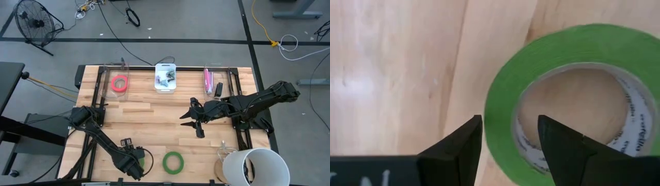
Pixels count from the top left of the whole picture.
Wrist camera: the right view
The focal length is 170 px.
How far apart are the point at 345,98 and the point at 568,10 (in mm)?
219

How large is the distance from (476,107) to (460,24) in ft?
0.217

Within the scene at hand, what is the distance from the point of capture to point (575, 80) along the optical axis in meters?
0.120

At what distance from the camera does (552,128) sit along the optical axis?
0.281ft

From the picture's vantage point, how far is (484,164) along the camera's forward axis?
16.2 cm

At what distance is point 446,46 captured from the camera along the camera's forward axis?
13.0 cm

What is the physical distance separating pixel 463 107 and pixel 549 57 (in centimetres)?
8.3

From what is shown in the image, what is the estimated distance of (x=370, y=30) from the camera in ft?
0.456

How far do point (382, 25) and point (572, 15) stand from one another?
0.146 m

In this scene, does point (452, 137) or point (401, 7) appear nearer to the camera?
point (452, 137)

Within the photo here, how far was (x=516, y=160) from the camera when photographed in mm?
118

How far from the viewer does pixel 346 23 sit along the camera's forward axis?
0.464ft

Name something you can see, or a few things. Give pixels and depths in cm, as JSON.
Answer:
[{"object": "green tape roll", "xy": [572, 98], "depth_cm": 12.5}]

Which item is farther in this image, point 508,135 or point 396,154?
point 396,154

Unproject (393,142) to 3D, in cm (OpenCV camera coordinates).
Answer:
(-11.0, 5.1, 17.6)

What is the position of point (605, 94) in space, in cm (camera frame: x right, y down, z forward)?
(7.9, 0.0, 12.0)

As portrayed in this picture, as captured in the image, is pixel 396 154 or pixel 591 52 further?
pixel 396 154

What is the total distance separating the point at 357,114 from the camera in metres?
0.173
